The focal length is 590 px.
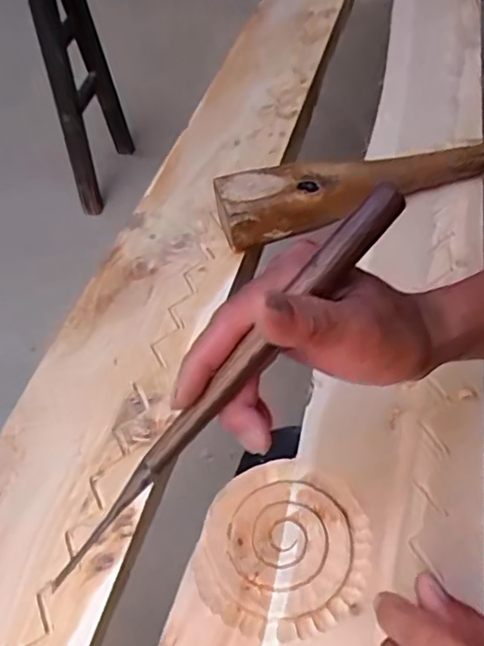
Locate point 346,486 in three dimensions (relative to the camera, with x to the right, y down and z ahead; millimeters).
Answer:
(74, 116, 412)

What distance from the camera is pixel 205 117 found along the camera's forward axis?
29.72 inches

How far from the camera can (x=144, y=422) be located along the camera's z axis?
1.481 feet

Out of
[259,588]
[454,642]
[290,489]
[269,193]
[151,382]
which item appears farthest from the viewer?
[269,193]

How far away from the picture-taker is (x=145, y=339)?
0.507m

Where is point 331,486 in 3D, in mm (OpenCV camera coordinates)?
(63, 116, 412)

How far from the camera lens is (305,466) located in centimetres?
42.1

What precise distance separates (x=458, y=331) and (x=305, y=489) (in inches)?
6.26

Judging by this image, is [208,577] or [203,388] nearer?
[203,388]

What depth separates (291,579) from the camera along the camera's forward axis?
372 mm

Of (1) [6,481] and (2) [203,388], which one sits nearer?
(2) [203,388]

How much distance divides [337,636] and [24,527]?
22.3 cm

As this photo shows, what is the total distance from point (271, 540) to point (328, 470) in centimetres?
6.5

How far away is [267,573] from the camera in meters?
0.375

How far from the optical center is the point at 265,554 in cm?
38.3

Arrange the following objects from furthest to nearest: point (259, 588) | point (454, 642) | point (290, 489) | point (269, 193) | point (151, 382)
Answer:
point (269, 193) > point (151, 382) > point (290, 489) > point (259, 588) > point (454, 642)

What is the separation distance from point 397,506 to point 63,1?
4.647ft

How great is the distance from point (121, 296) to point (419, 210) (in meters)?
0.292

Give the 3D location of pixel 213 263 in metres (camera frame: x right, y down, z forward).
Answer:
(-0.027, -0.054, 0.566)

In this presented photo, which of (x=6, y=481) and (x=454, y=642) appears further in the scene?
(x=6, y=481)

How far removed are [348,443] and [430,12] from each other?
67.9cm

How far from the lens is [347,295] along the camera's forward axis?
0.938ft

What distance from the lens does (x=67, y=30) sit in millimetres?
1464
